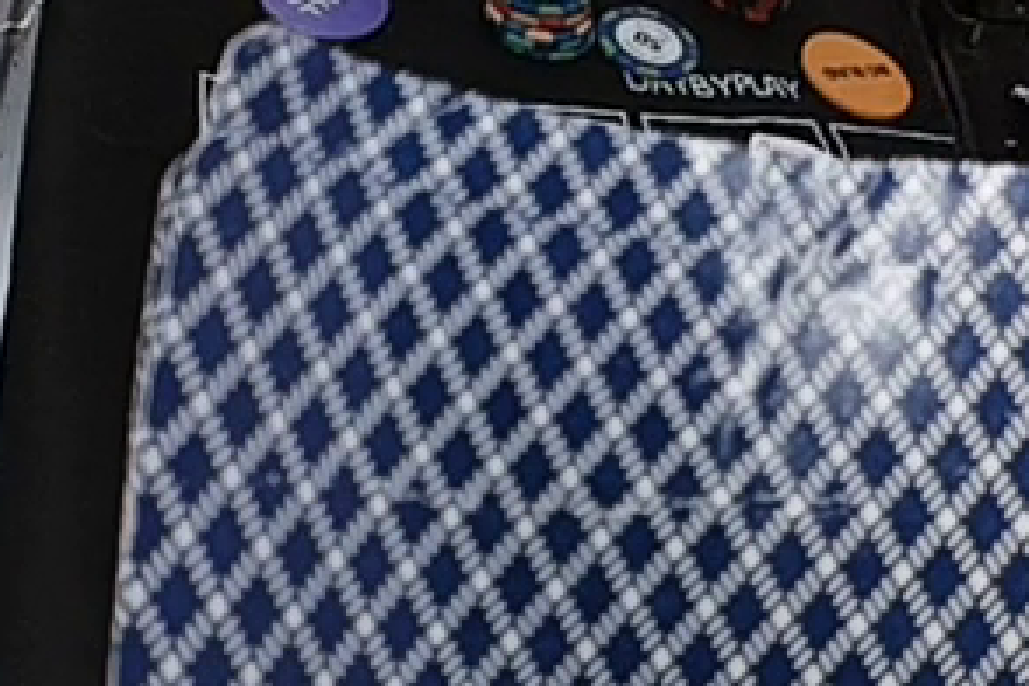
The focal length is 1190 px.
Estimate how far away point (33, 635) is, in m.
0.23
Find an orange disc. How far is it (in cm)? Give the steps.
Position in the image: (848, 71)
Edges: (803, 50), (909, 103)
Size in the image = sqrt((909 - 803)^2 + (103 - 50)^2) = 119 px
Actual size: about 4.8 cm
Depth = focal length * actual size / size in the image = 1190 * 4.8 / 119 = 48.0 cm
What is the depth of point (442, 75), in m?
0.39
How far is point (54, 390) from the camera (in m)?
0.26
